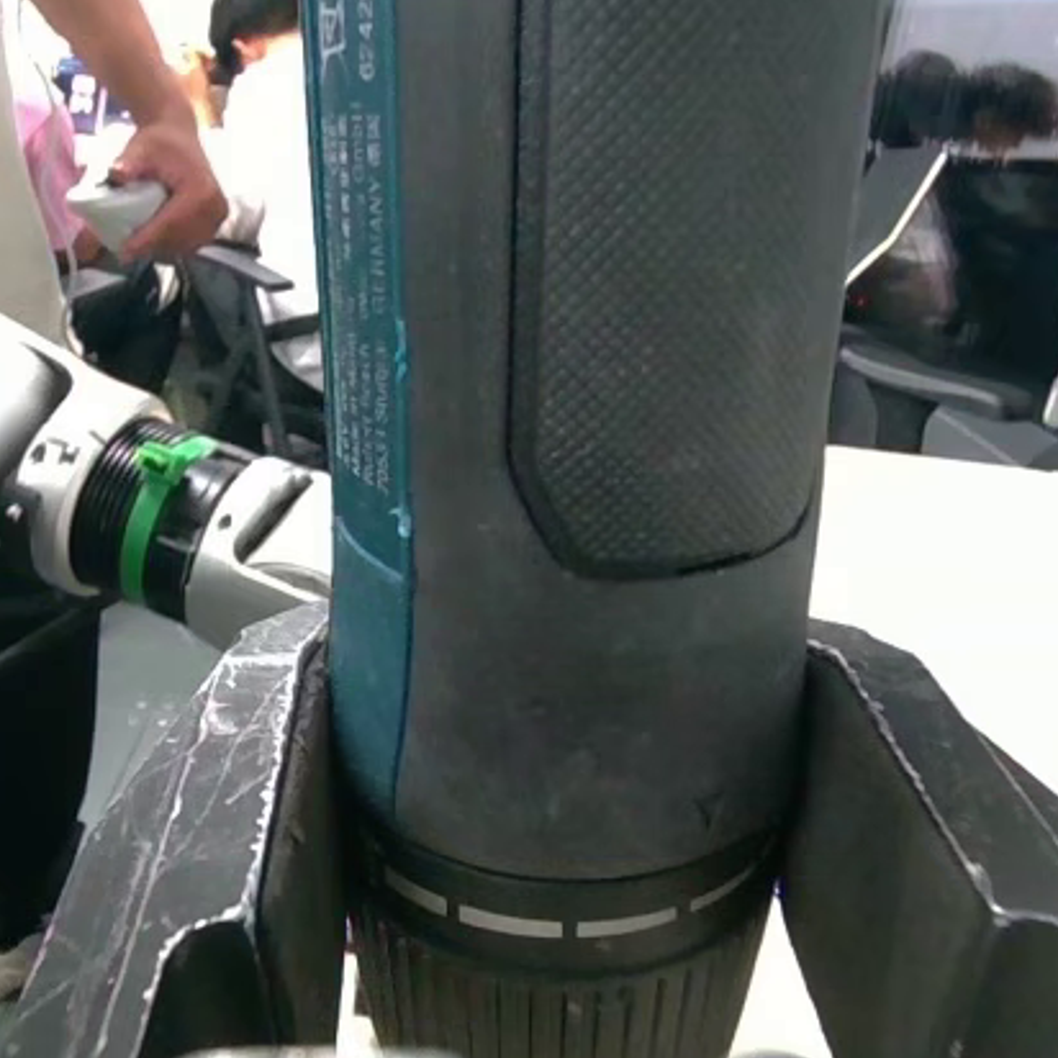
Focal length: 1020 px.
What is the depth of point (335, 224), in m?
0.066
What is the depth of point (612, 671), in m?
0.067
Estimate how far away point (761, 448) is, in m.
0.065
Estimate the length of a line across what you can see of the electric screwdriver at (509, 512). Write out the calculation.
True span ~ 3.3 cm
Endpoints: (337, 512), (815, 512)
Span in the image = 815 - 337 = 478 px
